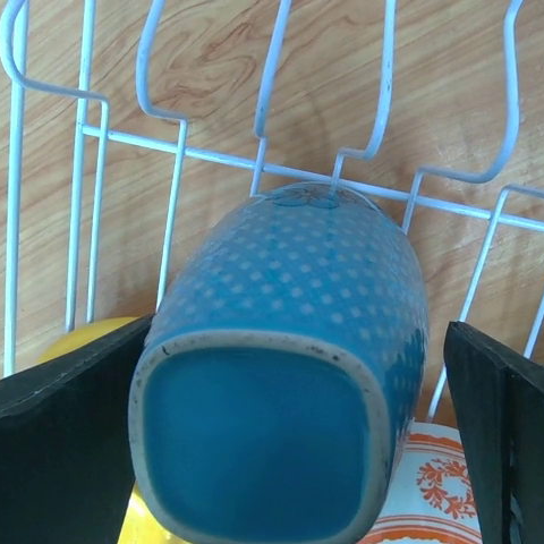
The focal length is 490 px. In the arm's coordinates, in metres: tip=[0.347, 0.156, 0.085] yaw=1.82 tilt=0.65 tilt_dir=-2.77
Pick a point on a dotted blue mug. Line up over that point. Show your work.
Dotted blue mug: at (277, 382)
Going straight down, the gripper lands at: (304, 327)
Gap right in the picture ≈ 0.004 m
Gap up in the picture ≈ 0.010 m (measured in the arm's xy plane; from this camera angle, the point appears below the landing spot)
Picture right, in the arm's axes = (cos(yaw), sin(yaw)) = (cos(1.82), sin(1.82)) = (-0.247, 0.969)
Picture up, in the arm's axes = (-sin(yaw), cos(yaw)) = (-0.969, -0.247)
Move = gap right × picture right + gap up × picture up = 0.004 × (-0.247, 0.969) + 0.010 × (-0.969, -0.247) = (-0.011, 0.001) m
Target = tip + move = (0.347, 0.156) + (-0.011, 0.001) = (0.336, 0.157) m
Length of the move = √((-0.011)² + 0.001²) = 0.011 m
Lined up before moving (within 0.02 m)? 0.011 < 0.02, so yes
